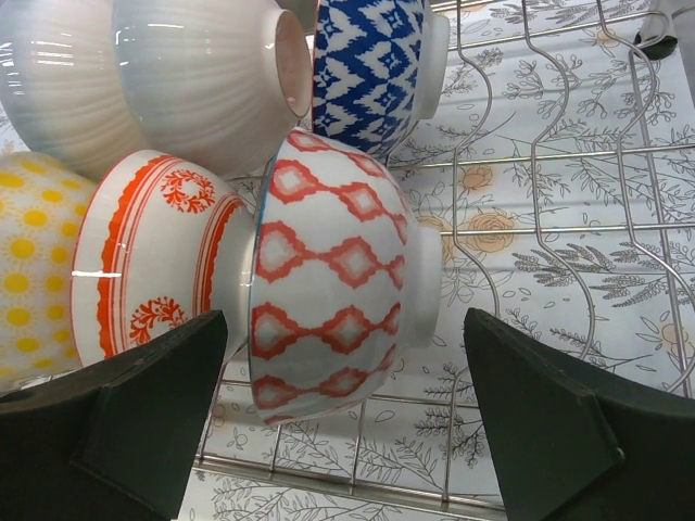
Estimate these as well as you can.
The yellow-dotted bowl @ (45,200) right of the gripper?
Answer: No
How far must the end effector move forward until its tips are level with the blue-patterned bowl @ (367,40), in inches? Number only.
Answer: 3.7
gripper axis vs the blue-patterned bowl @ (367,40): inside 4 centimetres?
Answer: No
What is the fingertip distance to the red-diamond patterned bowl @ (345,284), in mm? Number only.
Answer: 29
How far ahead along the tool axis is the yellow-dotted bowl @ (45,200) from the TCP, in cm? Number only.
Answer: 5.9
